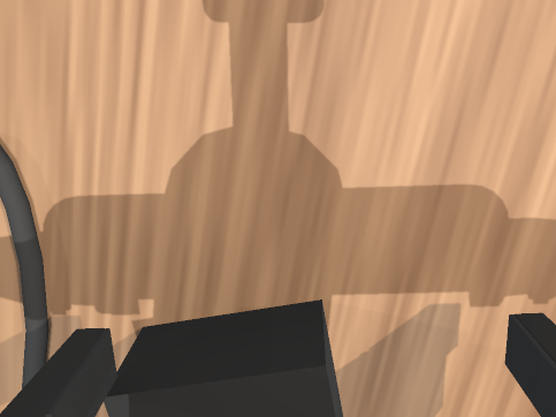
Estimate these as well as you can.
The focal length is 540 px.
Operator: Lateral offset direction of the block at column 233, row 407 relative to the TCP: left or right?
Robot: Left.
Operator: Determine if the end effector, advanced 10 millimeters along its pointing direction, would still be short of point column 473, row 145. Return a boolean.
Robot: True
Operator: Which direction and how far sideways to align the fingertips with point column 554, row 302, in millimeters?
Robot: Right: 76 millimeters.
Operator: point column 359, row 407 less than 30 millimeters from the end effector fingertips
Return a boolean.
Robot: False
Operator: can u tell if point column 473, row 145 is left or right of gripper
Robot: Right.
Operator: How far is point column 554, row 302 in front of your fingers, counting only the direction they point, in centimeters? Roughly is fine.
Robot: About 3 centimeters.
